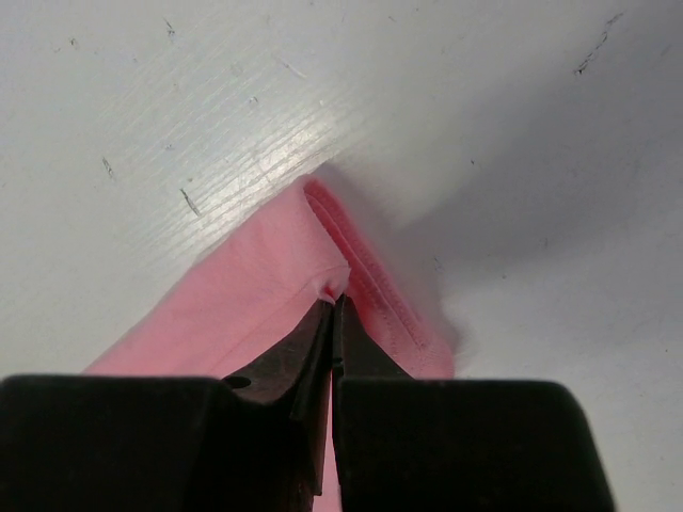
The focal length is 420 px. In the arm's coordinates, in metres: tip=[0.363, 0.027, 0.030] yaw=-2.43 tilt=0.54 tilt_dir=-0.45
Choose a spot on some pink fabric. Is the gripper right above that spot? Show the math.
Pink fabric: pixel (300, 253)
Going straight down, the gripper lands at: (340, 296)
Offset right in the image ≈ -0.016 m
Offset up in the image ≈ 0.015 m
Image right, in the arm's axes = (cos(yaw), sin(yaw)) = (cos(-2.43), sin(-2.43)) = (-0.757, -0.653)
Image up, in the arm's axes = (-sin(yaw), cos(yaw)) = (0.653, -0.757)
Move = offset right × image right + offset up × image up = -0.016 × (-0.757, -0.653) + 0.015 × (0.653, -0.757) = (0.022, -0.001) m
New position = tip + move = (0.363, 0.027) + (0.022, -0.001) = (0.385, 0.026) m
Distance to move = √(0.022² + (-0.001)²) = 0.022 m
Lined up (within 0.02 m)? 0.022 ≥ 0.02, so no
